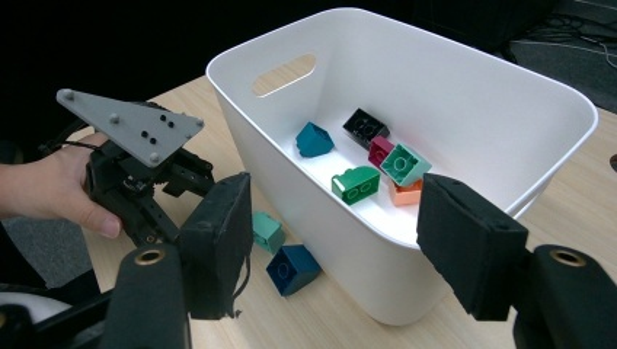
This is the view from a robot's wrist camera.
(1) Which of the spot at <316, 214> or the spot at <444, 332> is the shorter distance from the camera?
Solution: the spot at <316, 214>
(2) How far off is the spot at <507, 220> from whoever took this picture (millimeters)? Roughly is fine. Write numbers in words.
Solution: seventy-two millimetres
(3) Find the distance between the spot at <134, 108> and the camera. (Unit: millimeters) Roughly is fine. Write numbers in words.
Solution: two hundred twenty-eight millimetres
